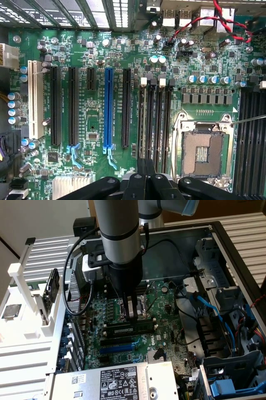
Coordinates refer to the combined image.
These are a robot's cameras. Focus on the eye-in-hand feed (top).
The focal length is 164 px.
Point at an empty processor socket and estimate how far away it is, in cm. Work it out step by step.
Position in the image: (203, 149)
Edges: (201, 177), (203, 131)
Apparent size = sqrt((203 - 201)^2 + (177 - 131)^2) = 46 px
True size: about 5.9 cm
Distance = focal length * true size / apparent size = 164 * 5.9 / 46 = 21.0 cm
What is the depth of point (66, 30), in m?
0.189
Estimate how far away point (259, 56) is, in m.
0.199
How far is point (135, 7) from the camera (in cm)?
13.5
